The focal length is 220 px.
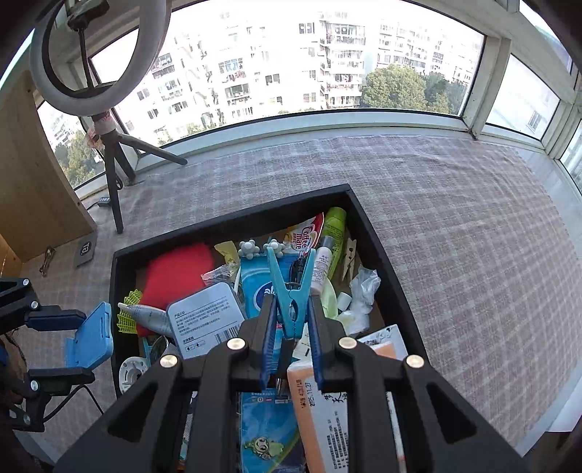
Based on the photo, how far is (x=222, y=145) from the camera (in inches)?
16.01

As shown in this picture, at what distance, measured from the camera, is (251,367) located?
2.78 inches

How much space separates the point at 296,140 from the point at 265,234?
220 millimetres

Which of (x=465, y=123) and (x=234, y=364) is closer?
(x=234, y=364)

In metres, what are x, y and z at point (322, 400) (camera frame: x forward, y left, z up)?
(0.130, -0.022, -0.114)

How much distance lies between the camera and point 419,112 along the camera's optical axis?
1.376ft

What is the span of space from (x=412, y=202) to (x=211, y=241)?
0.994 feet

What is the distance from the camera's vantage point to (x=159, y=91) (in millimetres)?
300

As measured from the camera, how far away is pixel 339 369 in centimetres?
7.1

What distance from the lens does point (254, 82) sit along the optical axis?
13.39 inches

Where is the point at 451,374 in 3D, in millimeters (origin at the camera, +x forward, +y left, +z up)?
(186, -198, -165)

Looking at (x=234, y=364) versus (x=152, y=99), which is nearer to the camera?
(x=234, y=364)

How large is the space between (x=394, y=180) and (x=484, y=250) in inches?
7.80

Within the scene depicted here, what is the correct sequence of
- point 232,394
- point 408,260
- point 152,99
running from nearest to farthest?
1. point 232,394
2. point 408,260
3. point 152,99

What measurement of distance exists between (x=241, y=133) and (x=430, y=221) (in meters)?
0.38

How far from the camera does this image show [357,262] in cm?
26.8

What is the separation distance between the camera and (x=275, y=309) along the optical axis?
11.0cm
